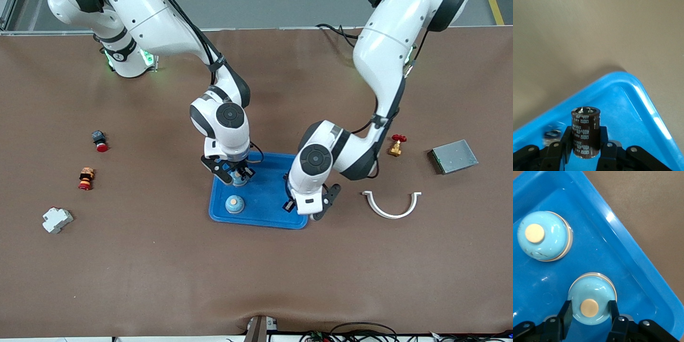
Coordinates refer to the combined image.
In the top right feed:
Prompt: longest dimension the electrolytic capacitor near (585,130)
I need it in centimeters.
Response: 5.2

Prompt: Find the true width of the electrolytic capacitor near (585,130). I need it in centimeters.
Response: 2.8

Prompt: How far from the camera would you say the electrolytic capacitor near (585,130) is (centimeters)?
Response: 13.2

